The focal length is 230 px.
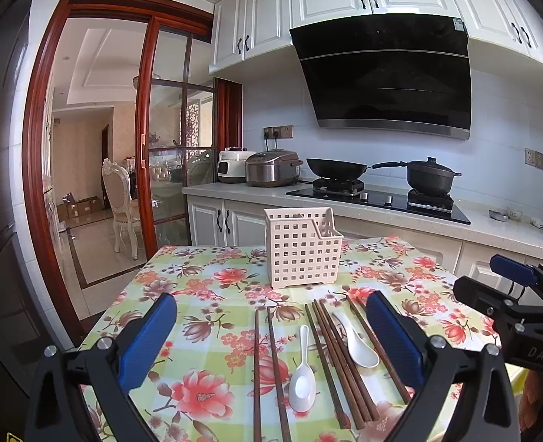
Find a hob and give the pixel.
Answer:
(380, 201)

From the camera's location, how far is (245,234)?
1189mm

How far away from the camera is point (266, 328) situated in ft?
1.114

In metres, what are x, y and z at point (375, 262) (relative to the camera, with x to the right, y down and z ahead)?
(0.278, 0.109, 0.560)

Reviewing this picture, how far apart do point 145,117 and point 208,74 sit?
0.586m

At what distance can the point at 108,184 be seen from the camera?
6.783ft

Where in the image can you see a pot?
(432,177)

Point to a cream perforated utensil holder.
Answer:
[303,245]

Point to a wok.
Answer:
[335,168]

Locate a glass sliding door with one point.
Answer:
(169,153)

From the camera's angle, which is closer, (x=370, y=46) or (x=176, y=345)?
(x=176, y=345)

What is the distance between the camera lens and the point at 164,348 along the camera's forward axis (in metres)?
0.279

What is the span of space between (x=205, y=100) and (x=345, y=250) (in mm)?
1627

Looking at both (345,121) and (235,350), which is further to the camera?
(345,121)

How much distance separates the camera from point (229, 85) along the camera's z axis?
1.671 metres

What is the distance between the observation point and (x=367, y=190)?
122.0 cm

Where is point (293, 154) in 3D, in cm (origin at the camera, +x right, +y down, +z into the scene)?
(13.3, -40.8, 135.5)

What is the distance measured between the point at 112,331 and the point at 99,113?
577.5 centimetres

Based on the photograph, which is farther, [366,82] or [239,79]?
[239,79]

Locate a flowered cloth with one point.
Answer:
(213,282)

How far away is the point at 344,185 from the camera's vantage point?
103.8cm

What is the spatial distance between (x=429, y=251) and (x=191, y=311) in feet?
2.478

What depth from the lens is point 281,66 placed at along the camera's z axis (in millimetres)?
1294
